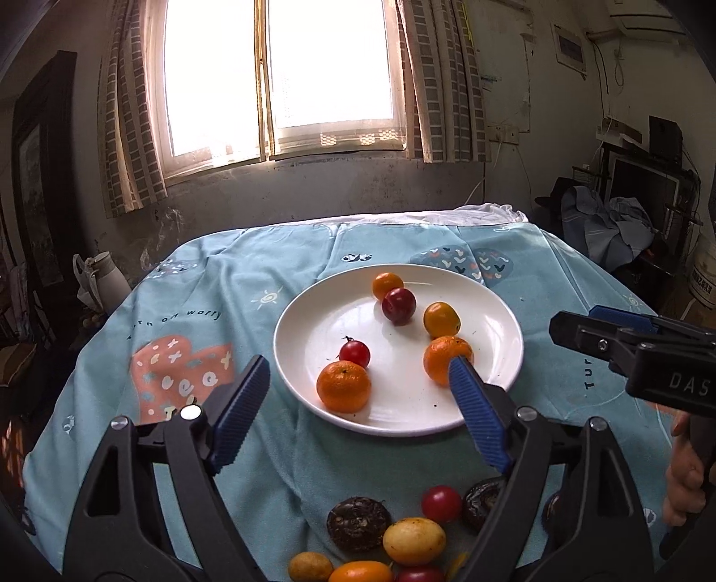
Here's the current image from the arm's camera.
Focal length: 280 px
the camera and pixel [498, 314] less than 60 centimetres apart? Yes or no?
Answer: Yes.
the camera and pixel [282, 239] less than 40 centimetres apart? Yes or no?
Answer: No.
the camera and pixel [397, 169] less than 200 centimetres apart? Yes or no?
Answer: Yes.
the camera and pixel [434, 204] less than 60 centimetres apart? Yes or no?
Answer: No.
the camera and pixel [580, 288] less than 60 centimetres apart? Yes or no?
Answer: Yes.
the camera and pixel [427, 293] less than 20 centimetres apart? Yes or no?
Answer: No.
